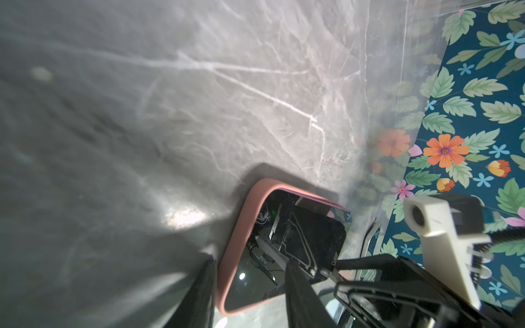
Q: how far till the fingertips are even with the salmon-pink phone case at <263, 188>
Measure in millimeters. No need to be exact.
A: roughly 22mm
Q: In the image from the wrist camera, what shift lines the gripper up on the salmon-pink phone case at <263, 188> in millimeters? No need to be exact.
A: 7mm to the right; 33mm up
